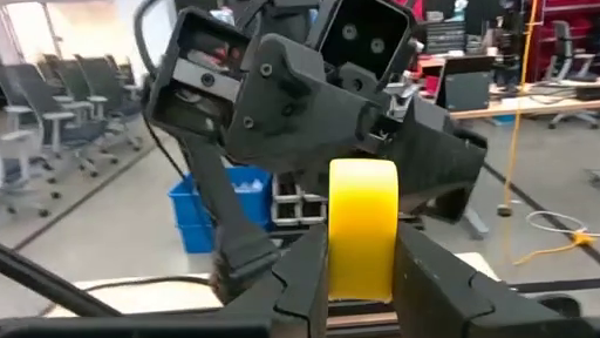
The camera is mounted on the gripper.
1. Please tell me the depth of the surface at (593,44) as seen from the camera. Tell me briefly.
Estimated at 386 cm.
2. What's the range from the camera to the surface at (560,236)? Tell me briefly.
214 cm, roughly.
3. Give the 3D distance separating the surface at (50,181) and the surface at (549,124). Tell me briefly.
Around 517 cm.
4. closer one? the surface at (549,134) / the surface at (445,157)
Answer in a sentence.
I'd say the surface at (445,157).
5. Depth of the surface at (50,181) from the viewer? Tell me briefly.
Roughly 352 cm.
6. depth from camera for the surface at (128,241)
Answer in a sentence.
It's roughly 255 cm from the lens.
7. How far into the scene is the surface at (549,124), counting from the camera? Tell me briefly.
Roughly 416 cm from the viewpoint.
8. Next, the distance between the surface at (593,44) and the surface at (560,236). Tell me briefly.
Looks like 292 cm.
